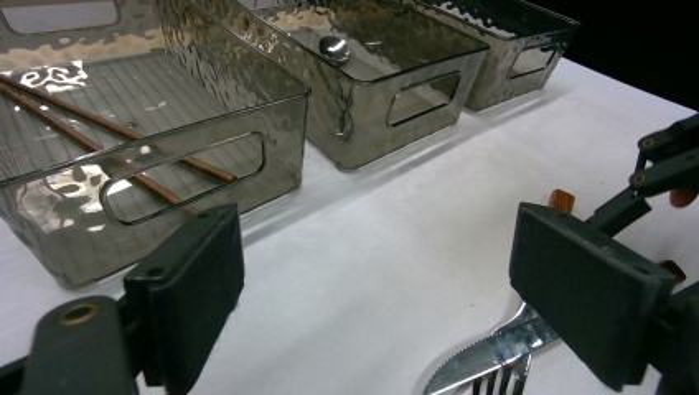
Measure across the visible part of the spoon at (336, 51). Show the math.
True size ≈ 3.1 cm
Opposite edges: (320, 51), (348, 51)
Size in the image = 348 - 320 = 28 px
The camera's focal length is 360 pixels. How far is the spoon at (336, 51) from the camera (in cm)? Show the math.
Depth = focal length * true size / size in the image = 360 * 3.1 / 28 = 39.9 cm
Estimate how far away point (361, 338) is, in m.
0.184
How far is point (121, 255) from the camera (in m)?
0.186
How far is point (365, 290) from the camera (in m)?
0.205
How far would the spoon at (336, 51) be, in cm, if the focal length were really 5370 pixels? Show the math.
Depth = focal length * true size / size in the image = 5370 * 3.1 / 28 = 594.5 cm
